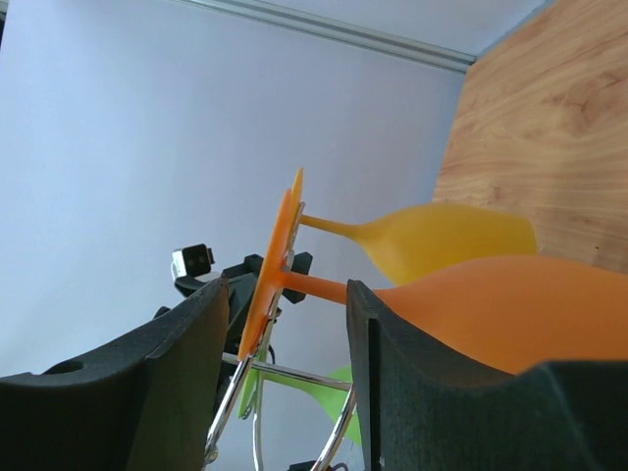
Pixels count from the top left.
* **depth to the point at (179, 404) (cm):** 8.7
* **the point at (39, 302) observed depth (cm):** 91.5
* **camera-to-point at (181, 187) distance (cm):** 88.2
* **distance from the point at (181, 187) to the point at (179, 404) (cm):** 84.5
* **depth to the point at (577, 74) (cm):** 42.5
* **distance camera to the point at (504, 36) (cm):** 68.4
